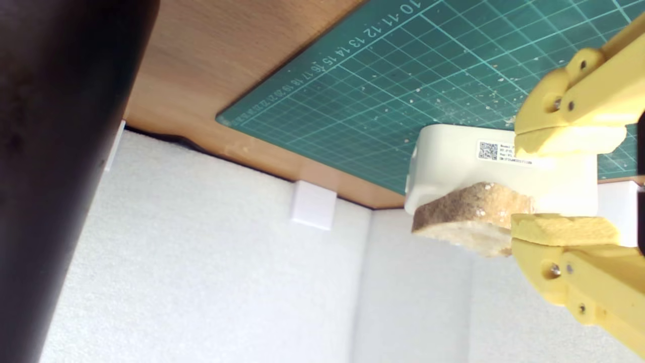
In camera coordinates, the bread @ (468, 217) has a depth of 28cm.
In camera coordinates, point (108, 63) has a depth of 14cm.
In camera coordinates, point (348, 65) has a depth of 27cm.
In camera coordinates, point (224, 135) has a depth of 48cm.
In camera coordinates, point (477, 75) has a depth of 25cm.
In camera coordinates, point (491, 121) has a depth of 30cm.
